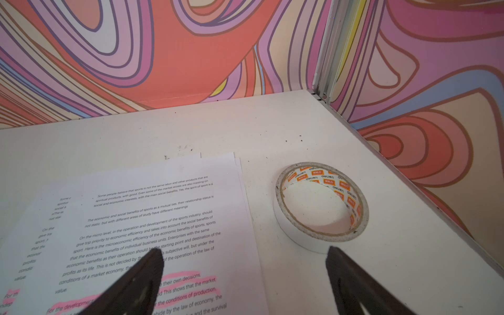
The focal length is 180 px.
Measured from the fingertips, the files at x=163, y=218 are fourteen centimetres away.
For alignment with the tape roll at x=320, y=204, the direction of travel is right.
Ignoring sideways offset, the tape roll at x=320, y=204 is ahead of the fingertips along the gripper's axis by ten centimetres.
